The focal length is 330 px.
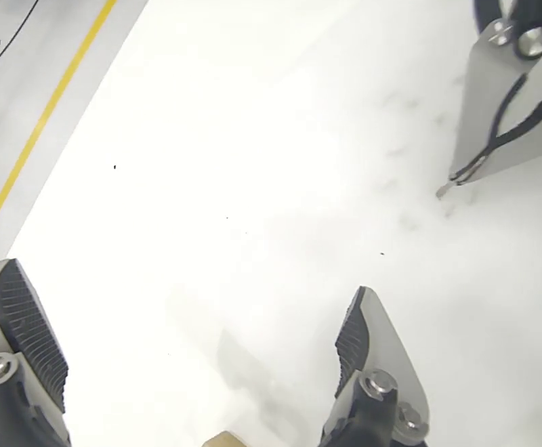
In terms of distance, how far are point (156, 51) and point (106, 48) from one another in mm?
1660

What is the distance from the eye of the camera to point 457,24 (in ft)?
0.808

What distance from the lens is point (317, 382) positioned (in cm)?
19.9

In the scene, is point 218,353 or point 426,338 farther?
point 218,353

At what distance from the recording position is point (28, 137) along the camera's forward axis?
66.69 inches

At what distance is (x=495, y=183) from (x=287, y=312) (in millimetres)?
138

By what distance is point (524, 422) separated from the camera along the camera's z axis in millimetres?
170

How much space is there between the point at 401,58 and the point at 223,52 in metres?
0.145

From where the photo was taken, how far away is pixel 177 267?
25.2 cm

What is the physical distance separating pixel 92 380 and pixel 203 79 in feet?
0.942

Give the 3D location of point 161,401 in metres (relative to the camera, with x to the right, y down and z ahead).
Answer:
(-0.080, 0.135, 0.220)

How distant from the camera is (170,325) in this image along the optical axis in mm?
238

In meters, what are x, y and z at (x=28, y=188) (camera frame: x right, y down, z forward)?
(-1.309, -0.215, 1.564)

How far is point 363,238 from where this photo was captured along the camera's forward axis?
0.219 metres

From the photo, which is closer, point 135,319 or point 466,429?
point 466,429

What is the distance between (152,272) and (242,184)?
0.103 m

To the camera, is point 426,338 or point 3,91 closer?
point 426,338

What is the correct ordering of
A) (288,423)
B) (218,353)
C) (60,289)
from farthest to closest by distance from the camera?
1. (60,289)
2. (218,353)
3. (288,423)

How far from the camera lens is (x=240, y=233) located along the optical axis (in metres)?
0.245

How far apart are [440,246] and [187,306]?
16.8 cm

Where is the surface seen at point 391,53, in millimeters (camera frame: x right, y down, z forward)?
(80, -114, 254)

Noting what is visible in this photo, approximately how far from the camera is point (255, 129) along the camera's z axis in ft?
0.885

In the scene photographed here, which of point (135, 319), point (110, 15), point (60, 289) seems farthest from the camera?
point (110, 15)
